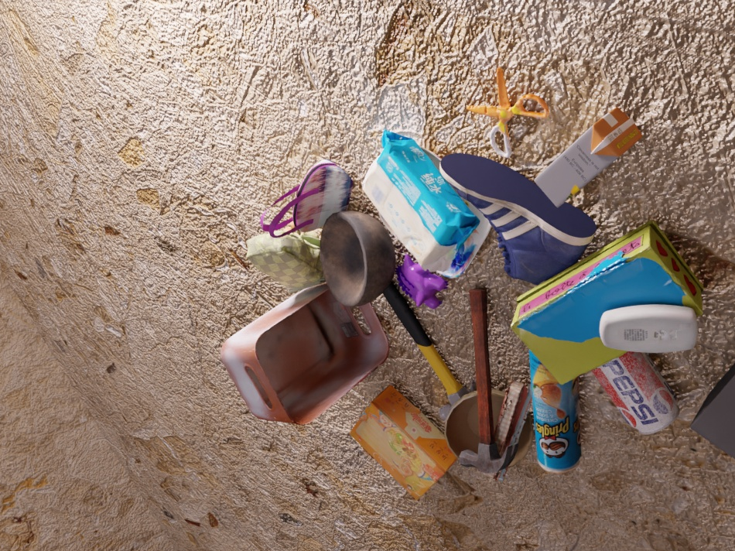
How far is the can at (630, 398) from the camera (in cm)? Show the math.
Opposite edges: (616, 358), (663, 429)
Actual size across the view: about 12.0 cm
Size in pixels = sqrt((663 - 616)^2 + (429 - 358)^2) = 85 px
Focal length: about 710 px
Depth = focal length * actual size / size in pixels = 710 * 12.0 / 85 = 100.2 cm
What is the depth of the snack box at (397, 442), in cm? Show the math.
Opposite edges: (367, 406), (440, 477)
Actual size across the view: about 20.4 cm
Size in pixels = sqrt((440 - 367)^2 + (477 - 406)^2) = 102 px
Depth = focal length * actual size / size in pixels = 710 * 20.4 / 102 = 142.0 cm
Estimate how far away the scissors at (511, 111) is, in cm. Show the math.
Opposite edges: (540, 97), (495, 153)
Actual size across the view: about 9.8 cm
Size in pixels = sqrt((540 - 495)^2 + (153 - 97)^2) = 72 px
Depth = focal length * actual size / size in pixels = 710 * 9.8 / 72 = 96.6 cm
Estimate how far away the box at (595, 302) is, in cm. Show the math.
Opposite edges: (540, 360), (692, 271)
Actual size across the view: about 23.0 cm
Size in pixels = sqrt((692 - 540)^2 + (360 - 271)^2) = 176 px
Depth = focal length * actual size / size in pixels = 710 * 23.0 / 176 = 92.8 cm
